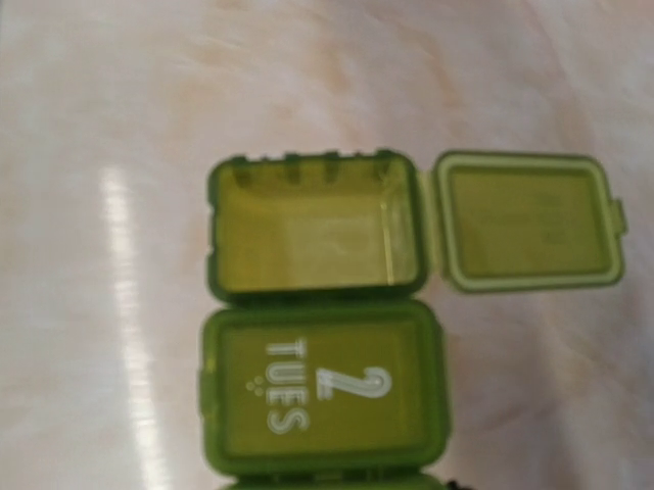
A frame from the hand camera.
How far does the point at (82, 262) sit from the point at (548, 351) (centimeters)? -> 20.5 cm
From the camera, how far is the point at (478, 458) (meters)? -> 0.195 m
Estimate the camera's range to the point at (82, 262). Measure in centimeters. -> 21.9 cm
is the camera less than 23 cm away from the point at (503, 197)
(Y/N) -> Y
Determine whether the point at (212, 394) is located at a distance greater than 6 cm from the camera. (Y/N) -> Y
